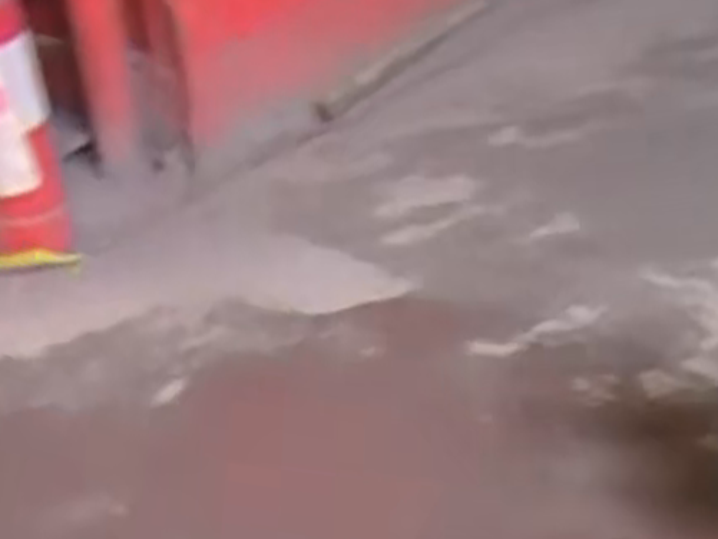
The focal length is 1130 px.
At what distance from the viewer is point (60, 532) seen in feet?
4.25

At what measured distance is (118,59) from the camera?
182.2cm

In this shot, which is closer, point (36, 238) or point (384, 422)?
point (384, 422)

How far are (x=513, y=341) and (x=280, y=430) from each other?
311 millimetres

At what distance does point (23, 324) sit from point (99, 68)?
45.4cm

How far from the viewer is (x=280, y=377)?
142.9 cm

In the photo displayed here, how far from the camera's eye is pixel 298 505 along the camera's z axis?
1.26m

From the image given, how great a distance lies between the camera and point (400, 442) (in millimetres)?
1353

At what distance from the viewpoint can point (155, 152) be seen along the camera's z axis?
6.157 feet

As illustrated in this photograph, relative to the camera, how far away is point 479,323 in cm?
143.4

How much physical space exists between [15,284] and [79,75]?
15.17 inches

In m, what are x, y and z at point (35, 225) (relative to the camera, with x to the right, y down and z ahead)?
(-0.477, -0.064, 1.663)

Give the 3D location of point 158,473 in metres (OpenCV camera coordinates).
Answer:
(-0.231, 0.236, 1.299)

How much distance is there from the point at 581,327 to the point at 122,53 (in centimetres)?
87.5

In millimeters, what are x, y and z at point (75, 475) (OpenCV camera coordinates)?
(-333, 242, 1321)

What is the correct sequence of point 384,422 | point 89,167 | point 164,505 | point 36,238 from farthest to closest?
point 89,167, point 36,238, point 384,422, point 164,505

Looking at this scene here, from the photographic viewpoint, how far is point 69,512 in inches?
51.14

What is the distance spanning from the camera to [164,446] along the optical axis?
52.25 inches

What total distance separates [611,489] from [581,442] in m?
0.07

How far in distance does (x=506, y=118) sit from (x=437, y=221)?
0.50 m

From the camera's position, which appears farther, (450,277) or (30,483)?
(450,277)

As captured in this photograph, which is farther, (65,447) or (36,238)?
(36,238)

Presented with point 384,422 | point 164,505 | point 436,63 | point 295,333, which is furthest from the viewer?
point 436,63
